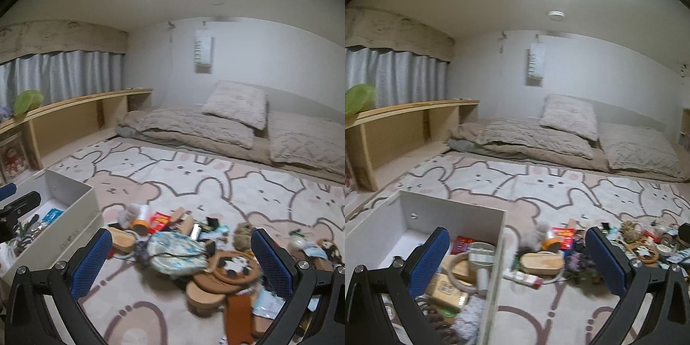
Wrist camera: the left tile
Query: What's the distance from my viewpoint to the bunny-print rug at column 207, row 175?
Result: It's about 62.9 cm away.
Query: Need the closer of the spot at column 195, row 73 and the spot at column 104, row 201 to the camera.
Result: It's the spot at column 104, row 201.
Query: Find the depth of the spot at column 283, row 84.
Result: Maybe 83.4 cm.
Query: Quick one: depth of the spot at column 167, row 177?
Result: 63.1 cm from the camera.
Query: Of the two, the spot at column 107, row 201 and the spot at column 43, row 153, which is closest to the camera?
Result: The spot at column 107, row 201 is nearer.
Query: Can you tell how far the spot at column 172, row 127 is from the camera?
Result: 88.2 cm, roughly.
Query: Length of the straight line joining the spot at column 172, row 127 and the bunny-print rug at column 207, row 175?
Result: 38.8 cm
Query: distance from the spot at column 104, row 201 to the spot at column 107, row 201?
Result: Looks like 1.3 cm.
